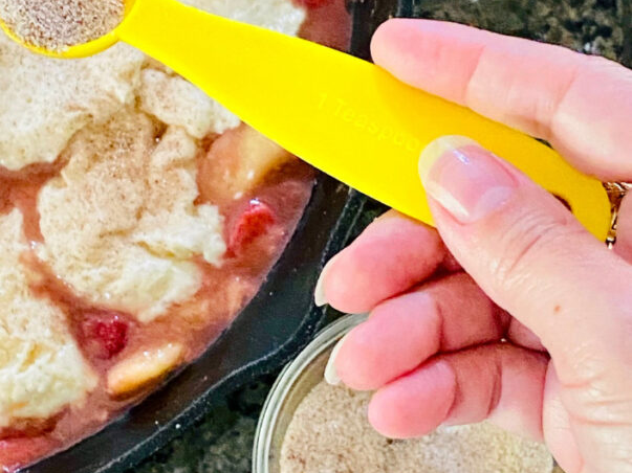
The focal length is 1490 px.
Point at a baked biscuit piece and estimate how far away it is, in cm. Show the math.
Pixel: (129, 217)
Edge pixels: (118, 116), (142, 319)
Span in the image = sqrt((142 - 118)^2 + (319 - 116)^2) = 204 px
Real span: about 5.4 cm
Depth = focal length * real span / span in the image = 1490 * 5.4 / 204 = 39.4 cm
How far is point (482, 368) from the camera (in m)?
0.376
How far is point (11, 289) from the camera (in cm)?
38.7
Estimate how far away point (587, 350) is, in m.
0.302
